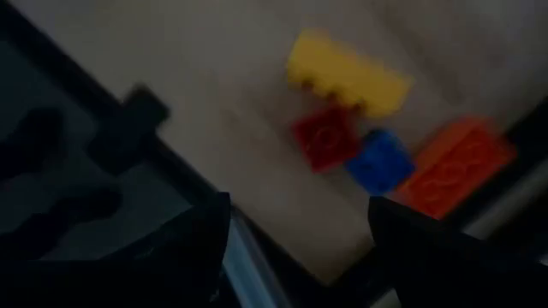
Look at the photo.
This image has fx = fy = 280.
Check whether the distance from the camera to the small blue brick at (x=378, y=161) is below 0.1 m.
No

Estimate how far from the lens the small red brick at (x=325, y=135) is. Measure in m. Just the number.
0.168

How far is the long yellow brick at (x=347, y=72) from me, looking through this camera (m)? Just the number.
0.149

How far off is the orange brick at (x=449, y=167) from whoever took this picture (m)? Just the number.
0.167

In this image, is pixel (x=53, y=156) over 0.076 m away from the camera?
Yes

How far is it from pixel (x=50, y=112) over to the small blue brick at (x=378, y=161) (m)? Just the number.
0.208

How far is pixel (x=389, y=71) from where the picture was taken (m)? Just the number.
0.172

